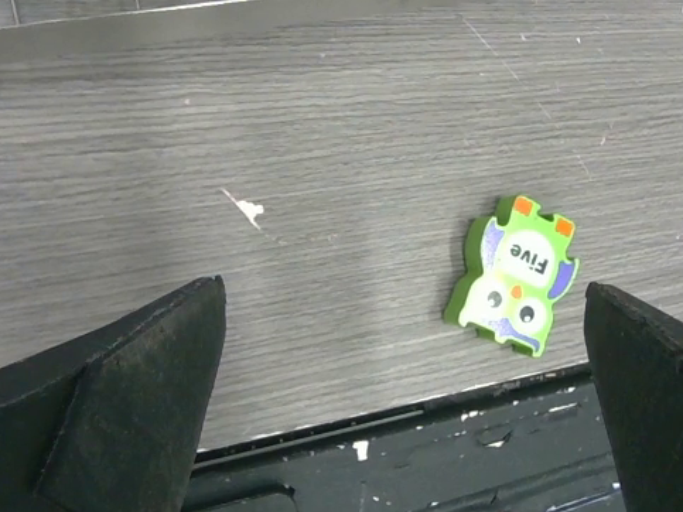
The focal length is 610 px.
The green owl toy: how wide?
53 millimeters
